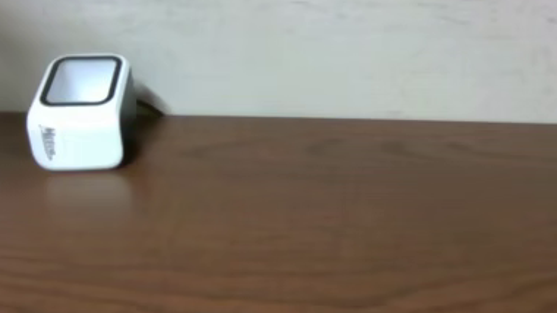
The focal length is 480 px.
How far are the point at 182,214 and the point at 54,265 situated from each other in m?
0.107

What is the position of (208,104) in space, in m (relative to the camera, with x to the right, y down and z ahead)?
(-0.086, -0.065, 0.620)

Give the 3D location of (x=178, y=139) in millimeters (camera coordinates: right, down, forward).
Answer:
(-114, -19, 565)

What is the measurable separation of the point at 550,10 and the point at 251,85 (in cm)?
36.1

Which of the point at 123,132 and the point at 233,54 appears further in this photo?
the point at 233,54

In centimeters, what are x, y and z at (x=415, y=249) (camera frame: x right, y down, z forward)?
(11.1, 7.5, 37.1)

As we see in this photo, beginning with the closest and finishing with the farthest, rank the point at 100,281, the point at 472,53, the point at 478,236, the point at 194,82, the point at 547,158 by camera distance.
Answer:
the point at 100,281, the point at 478,236, the point at 547,158, the point at 472,53, the point at 194,82

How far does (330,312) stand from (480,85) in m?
0.389

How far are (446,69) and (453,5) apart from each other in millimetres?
74

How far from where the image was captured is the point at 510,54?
55.6 centimetres

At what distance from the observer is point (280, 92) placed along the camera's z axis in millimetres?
604

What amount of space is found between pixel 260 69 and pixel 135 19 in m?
0.153

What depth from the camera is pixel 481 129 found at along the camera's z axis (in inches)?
22.51

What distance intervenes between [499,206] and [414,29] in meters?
0.240

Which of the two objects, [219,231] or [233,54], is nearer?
[219,231]

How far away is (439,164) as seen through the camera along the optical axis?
19.49 inches

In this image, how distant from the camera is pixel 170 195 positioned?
457 millimetres

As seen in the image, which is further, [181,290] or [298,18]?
[298,18]

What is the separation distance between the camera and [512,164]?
19.32 inches

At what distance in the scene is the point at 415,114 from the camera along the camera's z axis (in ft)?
1.970

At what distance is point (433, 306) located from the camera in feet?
1.033

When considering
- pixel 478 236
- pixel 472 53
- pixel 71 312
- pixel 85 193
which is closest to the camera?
pixel 71 312

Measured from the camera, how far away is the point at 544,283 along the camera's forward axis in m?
0.330
